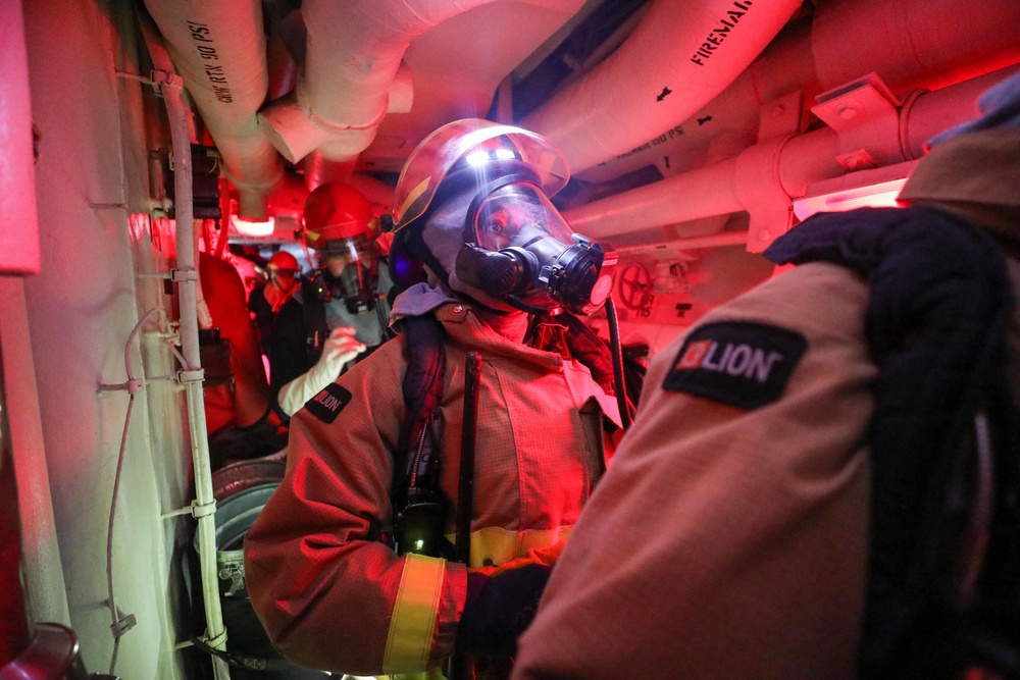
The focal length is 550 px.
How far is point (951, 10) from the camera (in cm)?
68.1
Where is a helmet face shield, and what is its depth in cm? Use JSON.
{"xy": [468, 153], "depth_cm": 82.9}
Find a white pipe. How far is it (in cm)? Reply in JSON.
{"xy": [692, 243], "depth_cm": 117.2}
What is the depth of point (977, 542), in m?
0.314
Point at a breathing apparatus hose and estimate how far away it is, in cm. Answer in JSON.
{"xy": [617, 363], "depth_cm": 74.7}
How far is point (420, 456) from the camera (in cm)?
66.1
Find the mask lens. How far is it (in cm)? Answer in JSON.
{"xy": [517, 218], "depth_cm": 77.3}
